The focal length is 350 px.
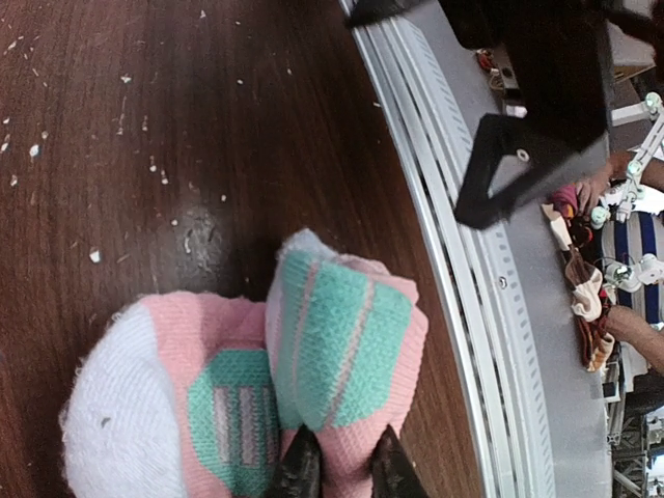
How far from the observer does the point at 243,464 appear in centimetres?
8.3

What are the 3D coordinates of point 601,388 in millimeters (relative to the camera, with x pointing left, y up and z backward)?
(-478, -237, -491)

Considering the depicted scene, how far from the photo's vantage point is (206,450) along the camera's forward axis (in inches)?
3.09

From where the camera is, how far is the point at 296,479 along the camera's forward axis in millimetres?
64

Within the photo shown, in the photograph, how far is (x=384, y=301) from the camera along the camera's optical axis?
0.08 m

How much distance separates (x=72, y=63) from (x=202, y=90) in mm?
55

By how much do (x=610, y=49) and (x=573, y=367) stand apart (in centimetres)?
39.1

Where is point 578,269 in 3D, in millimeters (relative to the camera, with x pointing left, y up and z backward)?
(-343, -14, -427)

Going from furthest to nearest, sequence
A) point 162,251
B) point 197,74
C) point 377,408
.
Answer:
1. point 197,74
2. point 162,251
3. point 377,408

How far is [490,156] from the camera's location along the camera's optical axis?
148 mm

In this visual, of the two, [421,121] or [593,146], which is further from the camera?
[421,121]

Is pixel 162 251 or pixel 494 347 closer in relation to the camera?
pixel 162 251

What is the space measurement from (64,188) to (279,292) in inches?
2.91

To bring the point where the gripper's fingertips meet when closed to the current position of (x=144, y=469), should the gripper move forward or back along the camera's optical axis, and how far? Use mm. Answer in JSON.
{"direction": "back", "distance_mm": 39}

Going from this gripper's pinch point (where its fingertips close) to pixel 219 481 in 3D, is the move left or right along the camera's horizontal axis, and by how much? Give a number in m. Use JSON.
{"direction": "left", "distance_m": 0.034}

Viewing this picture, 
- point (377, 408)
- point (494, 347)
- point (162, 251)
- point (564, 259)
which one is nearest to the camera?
point (377, 408)

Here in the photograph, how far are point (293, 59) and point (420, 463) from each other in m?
0.22

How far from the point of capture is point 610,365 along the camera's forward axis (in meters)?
0.55

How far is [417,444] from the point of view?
14.8 centimetres

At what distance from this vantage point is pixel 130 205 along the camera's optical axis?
0.10m

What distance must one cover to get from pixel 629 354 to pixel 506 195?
88.6 centimetres

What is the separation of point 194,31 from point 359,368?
0.16 m

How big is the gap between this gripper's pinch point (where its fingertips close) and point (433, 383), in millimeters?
89

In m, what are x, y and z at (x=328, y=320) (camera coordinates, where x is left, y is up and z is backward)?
(0.003, -0.013, -0.077)

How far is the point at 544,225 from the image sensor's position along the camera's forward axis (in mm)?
408

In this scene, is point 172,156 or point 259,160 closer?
point 172,156

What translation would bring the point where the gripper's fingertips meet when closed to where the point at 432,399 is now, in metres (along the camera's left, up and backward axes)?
(-0.045, -0.018, -0.071)
